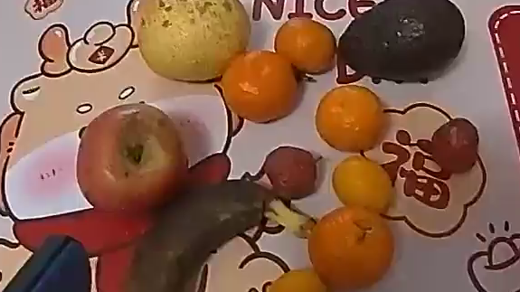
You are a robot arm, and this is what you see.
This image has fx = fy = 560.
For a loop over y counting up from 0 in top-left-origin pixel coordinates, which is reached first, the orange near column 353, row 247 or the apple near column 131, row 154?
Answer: the apple
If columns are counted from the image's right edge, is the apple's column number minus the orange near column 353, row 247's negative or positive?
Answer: positive
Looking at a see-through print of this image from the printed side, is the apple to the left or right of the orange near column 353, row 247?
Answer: left
